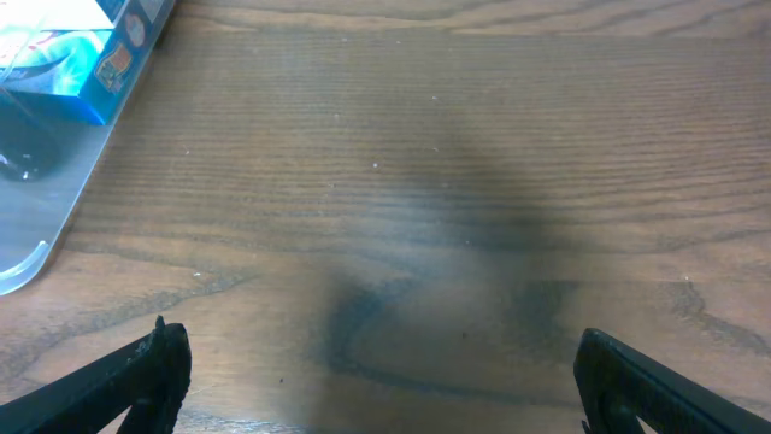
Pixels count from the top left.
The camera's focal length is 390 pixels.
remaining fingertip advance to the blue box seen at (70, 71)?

153 mm

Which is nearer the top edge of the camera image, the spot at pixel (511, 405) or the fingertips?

the fingertips

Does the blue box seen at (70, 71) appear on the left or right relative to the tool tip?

left

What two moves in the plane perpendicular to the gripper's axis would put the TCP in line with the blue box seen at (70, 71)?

left: 172 mm / up: 54 mm

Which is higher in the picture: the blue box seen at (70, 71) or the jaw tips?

the blue box seen at (70, 71)

